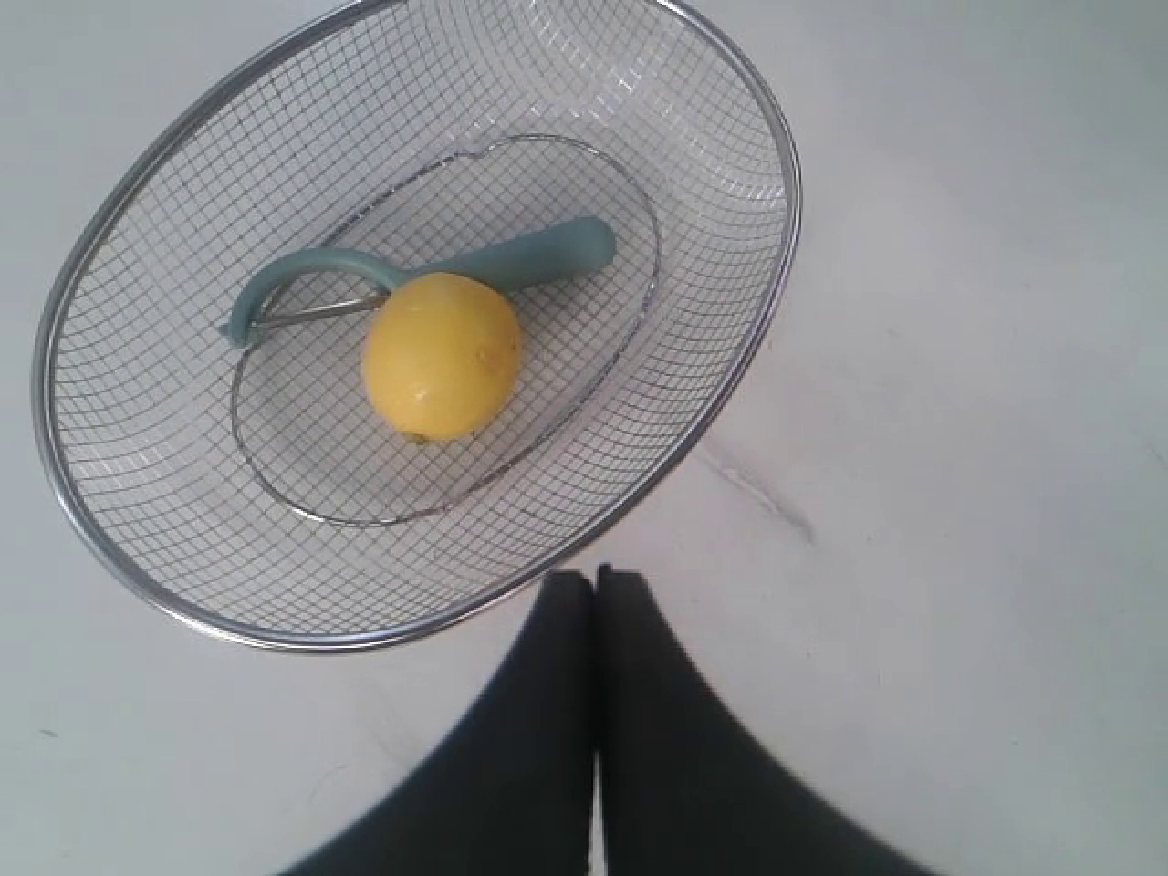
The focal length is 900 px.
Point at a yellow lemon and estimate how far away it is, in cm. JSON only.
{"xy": [444, 345], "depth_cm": 31.6}
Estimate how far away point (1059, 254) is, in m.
0.446
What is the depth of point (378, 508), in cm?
34.7
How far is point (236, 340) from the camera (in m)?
0.349
